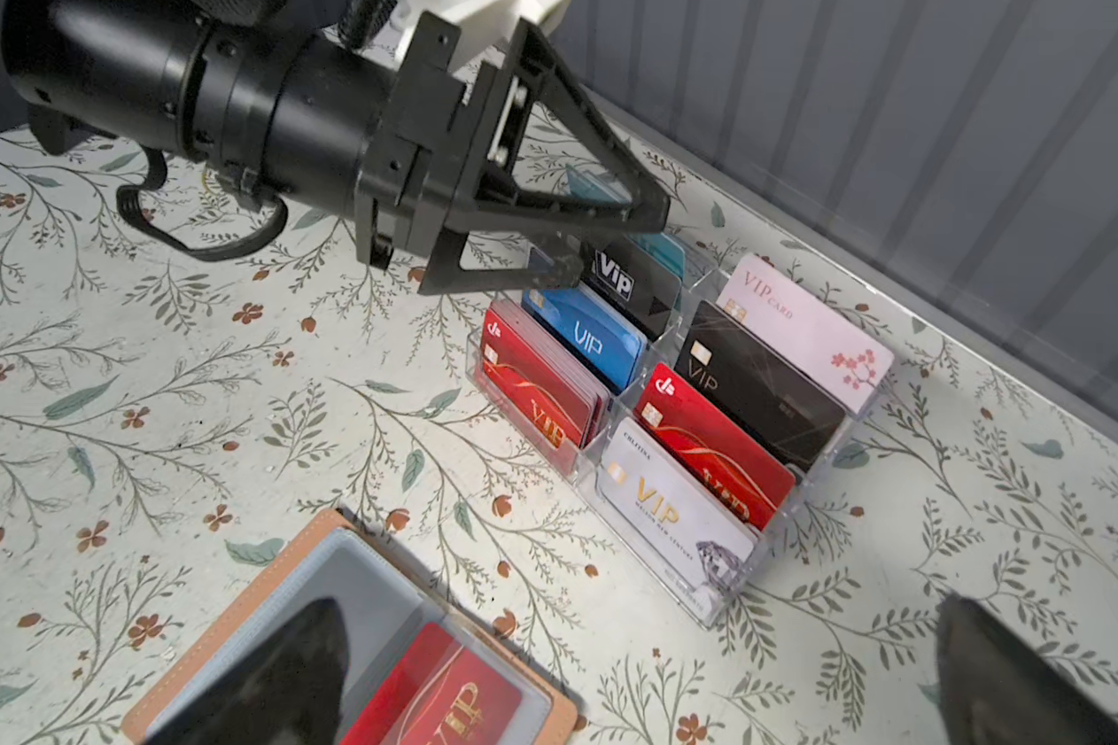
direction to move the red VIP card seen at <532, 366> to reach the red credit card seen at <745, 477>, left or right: right
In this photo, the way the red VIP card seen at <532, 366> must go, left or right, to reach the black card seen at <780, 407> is right.
